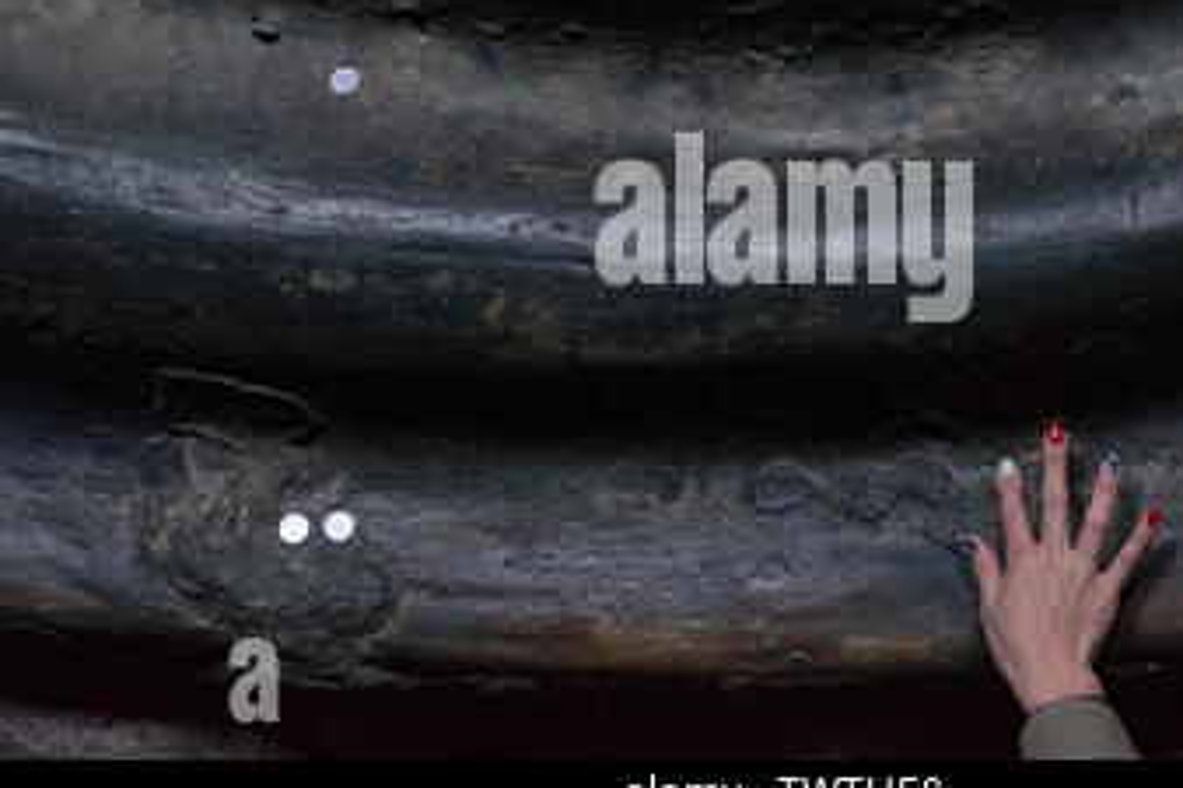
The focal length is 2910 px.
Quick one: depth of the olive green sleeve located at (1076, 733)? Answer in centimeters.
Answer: around 193.5 centimeters
